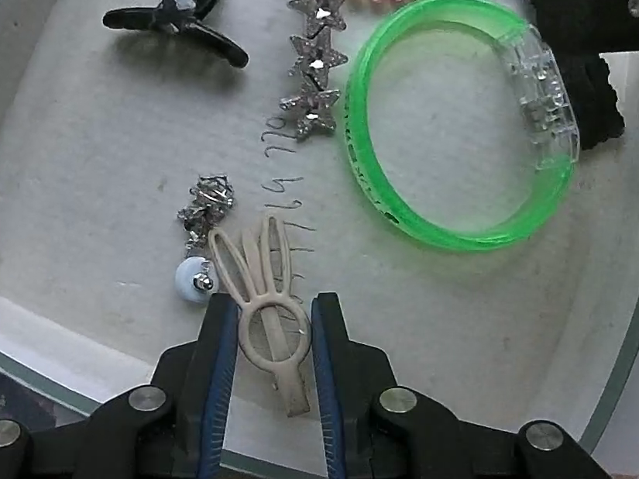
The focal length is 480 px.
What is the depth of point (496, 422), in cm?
13.8
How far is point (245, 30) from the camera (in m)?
0.14
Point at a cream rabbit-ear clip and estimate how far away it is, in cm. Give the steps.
Location: (246, 270)
Opposite edges: (244, 229), (294, 415)
Apparent span = sqrt((294 - 244)^2 + (415 - 229)^2) = 193 px
Real span ≈ 5.4 cm
Depth = focal length * real span / apparent span = 480 * 5.4 / 193 = 13.4 cm
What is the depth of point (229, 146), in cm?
13.7
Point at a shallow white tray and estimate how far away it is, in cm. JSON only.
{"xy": [70, 140], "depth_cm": 13.6}
